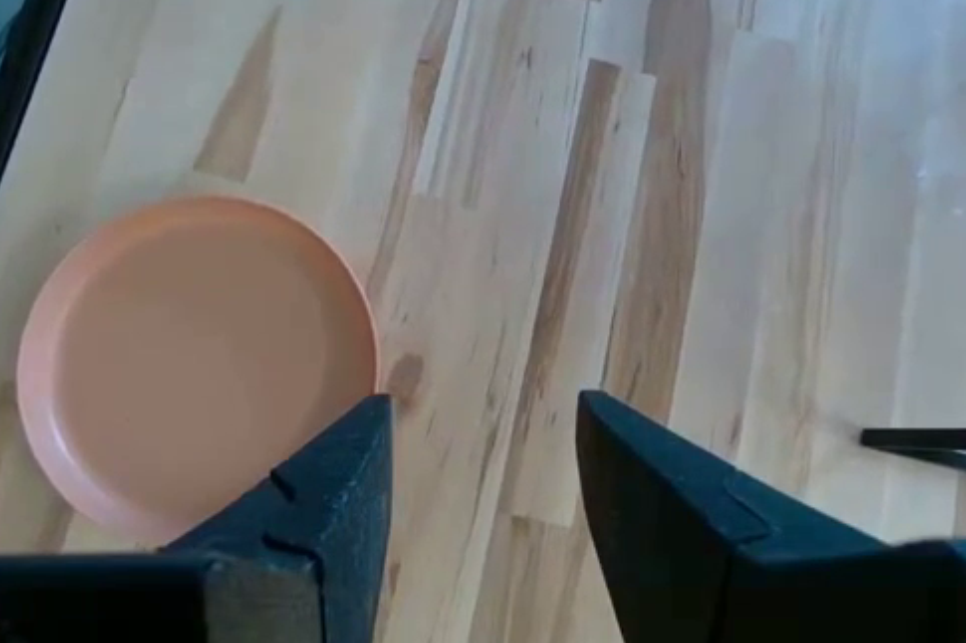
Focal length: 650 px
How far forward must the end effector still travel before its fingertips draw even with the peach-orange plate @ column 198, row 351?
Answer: That'd be 23.1 centimeters.
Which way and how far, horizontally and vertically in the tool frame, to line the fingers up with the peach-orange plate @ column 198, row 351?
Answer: It's 13.9 centimeters to the left and 9.1 centimeters down.
